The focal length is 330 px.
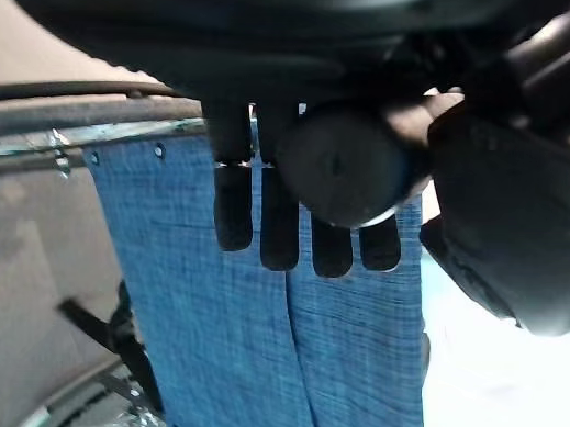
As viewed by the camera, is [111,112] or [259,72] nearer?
[259,72]

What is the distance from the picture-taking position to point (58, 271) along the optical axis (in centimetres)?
71.9

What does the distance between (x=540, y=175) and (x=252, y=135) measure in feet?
0.31

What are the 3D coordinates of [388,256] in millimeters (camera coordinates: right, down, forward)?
(43, 18, 134)

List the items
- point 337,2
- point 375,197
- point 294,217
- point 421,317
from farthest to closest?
point 421,317 → point 294,217 → point 375,197 → point 337,2

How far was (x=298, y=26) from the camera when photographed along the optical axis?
5.5 cm

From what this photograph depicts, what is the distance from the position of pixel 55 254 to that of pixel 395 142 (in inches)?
32.16

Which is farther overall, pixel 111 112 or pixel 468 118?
pixel 111 112

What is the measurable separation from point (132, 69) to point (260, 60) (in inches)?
1.07

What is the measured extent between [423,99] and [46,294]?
0.83 m

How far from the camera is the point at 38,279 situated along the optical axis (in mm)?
693

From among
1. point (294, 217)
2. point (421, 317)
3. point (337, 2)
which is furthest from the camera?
point (421, 317)

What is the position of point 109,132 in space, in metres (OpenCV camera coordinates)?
(-0.139, -0.064, 0.279)

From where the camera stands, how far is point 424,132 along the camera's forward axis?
7.0 cm

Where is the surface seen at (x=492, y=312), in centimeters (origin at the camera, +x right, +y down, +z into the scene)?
(4.7, 2.3, 7.2)

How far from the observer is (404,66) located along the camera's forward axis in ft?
0.22

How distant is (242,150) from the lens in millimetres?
129

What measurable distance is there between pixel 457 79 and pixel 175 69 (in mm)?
55

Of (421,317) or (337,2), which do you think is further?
(421,317)

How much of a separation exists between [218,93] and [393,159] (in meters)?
0.04

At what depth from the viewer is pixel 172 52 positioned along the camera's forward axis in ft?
0.21

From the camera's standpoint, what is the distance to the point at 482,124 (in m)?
0.06

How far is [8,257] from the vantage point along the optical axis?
65.6 cm
